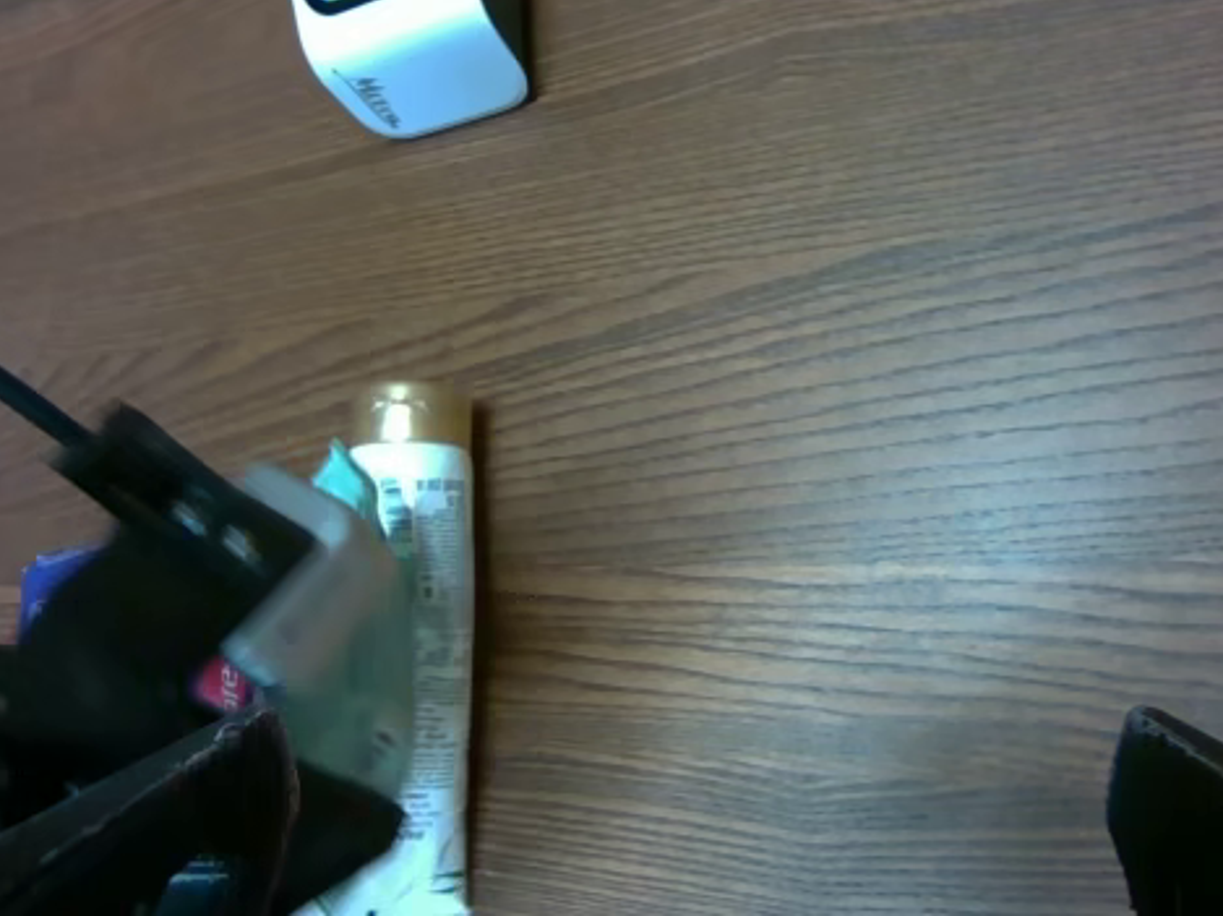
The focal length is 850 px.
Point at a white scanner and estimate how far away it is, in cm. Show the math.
Position in the image: (410, 40)
Edges: (309, 57), (525, 57)
Size in pixels = 525 - 309 = 216 px
Actual size: about 9.4 cm
Depth = focal length * actual size / size in pixels = 850 * 9.4 / 216 = 37.0 cm
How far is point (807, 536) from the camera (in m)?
0.312
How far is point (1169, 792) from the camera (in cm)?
8.3
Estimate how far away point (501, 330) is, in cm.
37.5
